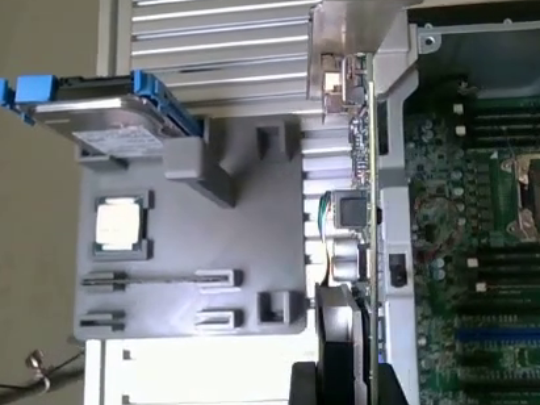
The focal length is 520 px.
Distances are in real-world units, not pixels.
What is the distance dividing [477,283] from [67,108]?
1.148ft

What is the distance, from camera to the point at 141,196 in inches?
19.50

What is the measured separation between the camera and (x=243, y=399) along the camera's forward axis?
47.3 cm

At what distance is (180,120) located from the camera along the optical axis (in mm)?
421

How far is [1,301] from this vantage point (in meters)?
1.447

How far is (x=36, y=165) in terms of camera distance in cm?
149.2

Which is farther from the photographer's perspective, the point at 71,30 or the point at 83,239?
the point at 71,30

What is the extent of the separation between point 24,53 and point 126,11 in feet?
3.848

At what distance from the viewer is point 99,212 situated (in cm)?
49.5

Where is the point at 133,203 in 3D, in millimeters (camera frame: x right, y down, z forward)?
(-127, 0, 491)

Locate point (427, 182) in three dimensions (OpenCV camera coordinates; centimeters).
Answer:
(14.2, -1.8, 45.5)

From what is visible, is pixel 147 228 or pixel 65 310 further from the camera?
pixel 65 310

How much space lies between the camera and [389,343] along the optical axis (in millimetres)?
295

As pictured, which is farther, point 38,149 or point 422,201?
point 38,149

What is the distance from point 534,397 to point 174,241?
1.110 feet

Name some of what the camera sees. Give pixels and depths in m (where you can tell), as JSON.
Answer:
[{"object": "silver bracket", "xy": [368, 11]}, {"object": "black cooler", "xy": [338, 363], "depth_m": 0.127}, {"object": "gpu", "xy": [360, 168]}]

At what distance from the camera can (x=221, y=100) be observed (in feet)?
1.713

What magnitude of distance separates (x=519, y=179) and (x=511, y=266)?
0.076m
